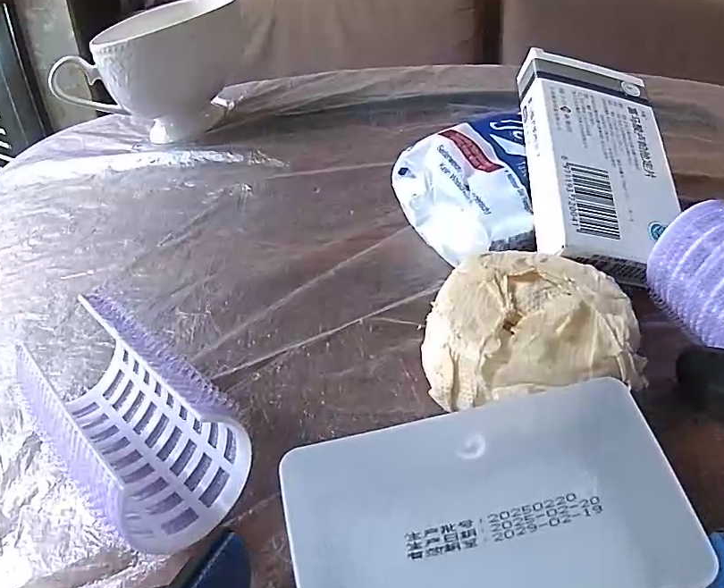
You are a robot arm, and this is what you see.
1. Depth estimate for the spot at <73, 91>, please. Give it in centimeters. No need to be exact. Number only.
129
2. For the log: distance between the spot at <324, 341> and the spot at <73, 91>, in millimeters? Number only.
1488
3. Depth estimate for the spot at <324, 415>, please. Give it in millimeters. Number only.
149
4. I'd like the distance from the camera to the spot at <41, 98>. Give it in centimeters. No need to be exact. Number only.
129
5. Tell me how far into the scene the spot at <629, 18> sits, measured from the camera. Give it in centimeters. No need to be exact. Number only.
112
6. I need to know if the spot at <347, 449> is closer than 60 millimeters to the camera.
No.
